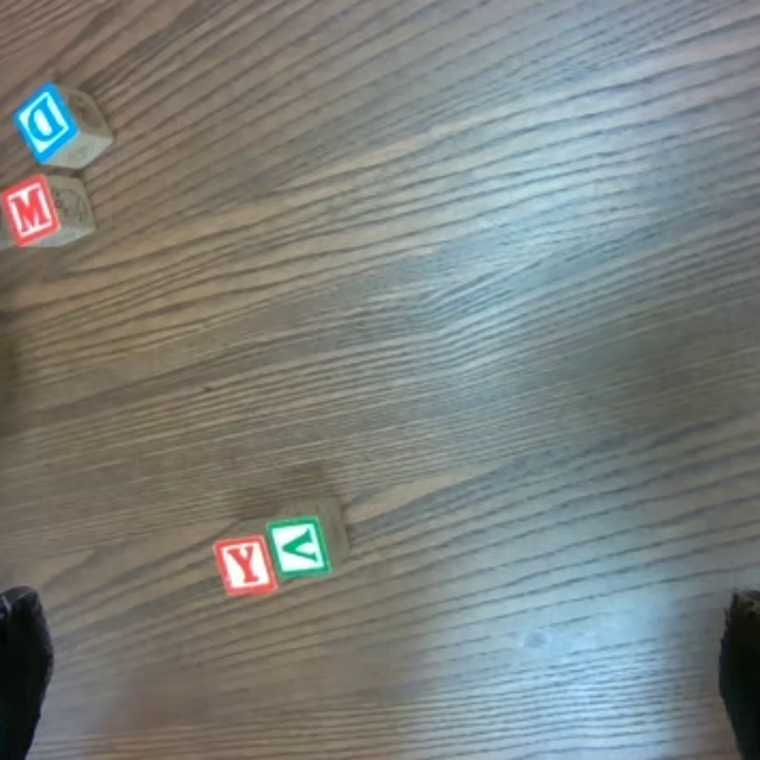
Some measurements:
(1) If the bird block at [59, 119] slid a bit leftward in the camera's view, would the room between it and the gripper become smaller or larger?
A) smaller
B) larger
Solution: B) larger
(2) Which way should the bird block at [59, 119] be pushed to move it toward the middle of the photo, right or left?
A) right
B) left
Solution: A) right
